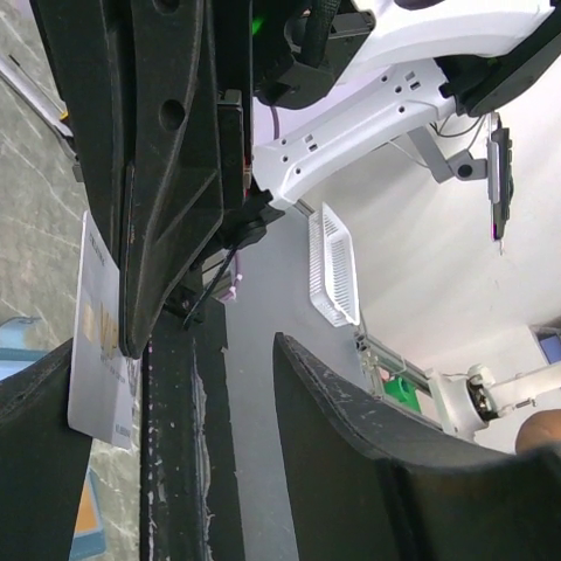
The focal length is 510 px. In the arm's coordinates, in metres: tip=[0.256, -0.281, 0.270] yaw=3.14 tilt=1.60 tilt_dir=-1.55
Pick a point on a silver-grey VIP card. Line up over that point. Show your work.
Silver-grey VIP card: at (102, 396)
Where the gripper would land: (119, 383)
Offset right in the picture ≈ -0.014 m
Offset up in the picture ≈ -0.016 m
Picture right, in the arm's axes = (cos(yaw), sin(yaw)) = (cos(3.14), sin(3.14)) = (-1.000, 0.002)
Picture up, in the arm's axes = (-sin(yaw), cos(yaw)) = (-0.002, -1.000)
Move = offset right * picture right + offset up * picture up = -0.014 * (-1.000, 0.002) + (-0.016) * (-0.002, -1.000) = (0.014, 0.016) m
Target = tip + move = (0.256, -0.281) + (0.014, 0.016) = (0.270, -0.265) m
Distance to move = sqrt(0.014^2 + 0.016^2) = 0.021 m
Lined up before the move (within 0.02 m)? 0.021 >= 0.02, so no
